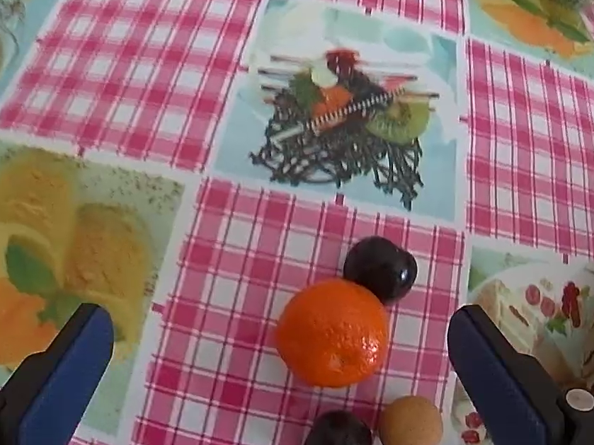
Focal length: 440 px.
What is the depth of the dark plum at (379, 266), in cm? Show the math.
Actual size ≈ 2.8 cm
Opposite edges: (349, 248), (411, 287)
Apparent size = √((411 − 349)² + (287 − 248)²) = 73 px
Depth = focal length × actual size / apparent size = 440 × 2.8 / 73 = 16.9 cm
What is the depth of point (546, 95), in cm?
22.5
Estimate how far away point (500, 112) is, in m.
0.22
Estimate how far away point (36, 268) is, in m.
0.17
